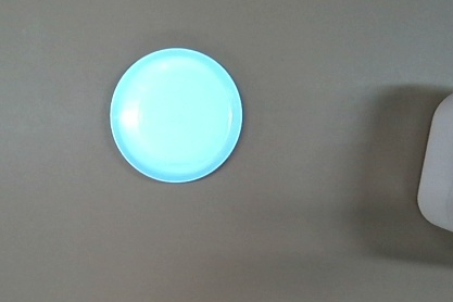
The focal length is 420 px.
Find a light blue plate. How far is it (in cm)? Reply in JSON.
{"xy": [177, 102], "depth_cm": 60.1}
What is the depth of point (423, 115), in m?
0.60
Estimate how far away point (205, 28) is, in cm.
59.2
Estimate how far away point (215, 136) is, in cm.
60.5
